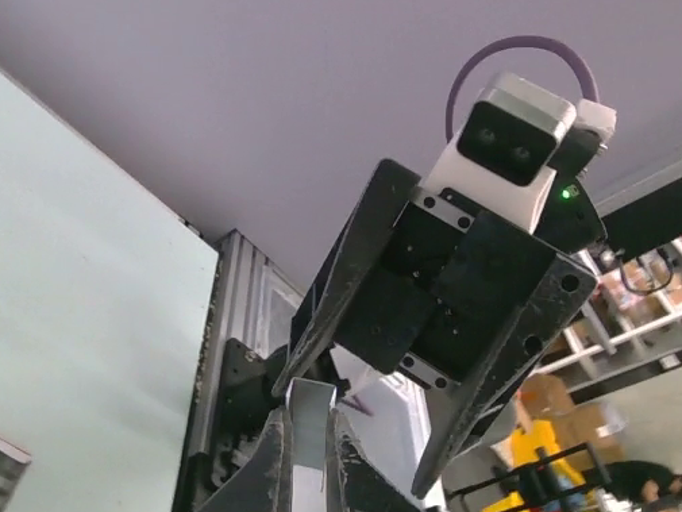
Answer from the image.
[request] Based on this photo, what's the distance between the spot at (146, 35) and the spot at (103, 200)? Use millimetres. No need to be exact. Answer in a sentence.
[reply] In the real scene, the spot at (146, 35) and the spot at (103, 200) are separated by 224 mm, point to point.
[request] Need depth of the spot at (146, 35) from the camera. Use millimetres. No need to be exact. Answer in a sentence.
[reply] In this image, the depth of the spot at (146, 35) is roughly 616 mm.
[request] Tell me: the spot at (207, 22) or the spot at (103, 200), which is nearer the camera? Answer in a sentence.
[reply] Comparing how far the spot at (207, 22) and the spot at (103, 200) are from the camera, the nearer is the spot at (103, 200).
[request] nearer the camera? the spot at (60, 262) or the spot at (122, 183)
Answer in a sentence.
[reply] Comparing how far the spot at (60, 262) and the spot at (122, 183) are from the camera, the nearer is the spot at (60, 262).
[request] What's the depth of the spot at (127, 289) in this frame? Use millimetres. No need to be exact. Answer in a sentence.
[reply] The distance between the lens and the spot at (127, 289) is 512 mm.
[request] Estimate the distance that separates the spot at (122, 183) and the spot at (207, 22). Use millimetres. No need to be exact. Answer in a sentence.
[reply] The distance from the spot at (122, 183) to the spot at (207, 22) is 218 mm.
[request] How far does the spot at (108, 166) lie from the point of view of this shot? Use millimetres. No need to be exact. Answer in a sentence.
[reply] The distance from the camera to the spot at (108, 166) is 553 mm.
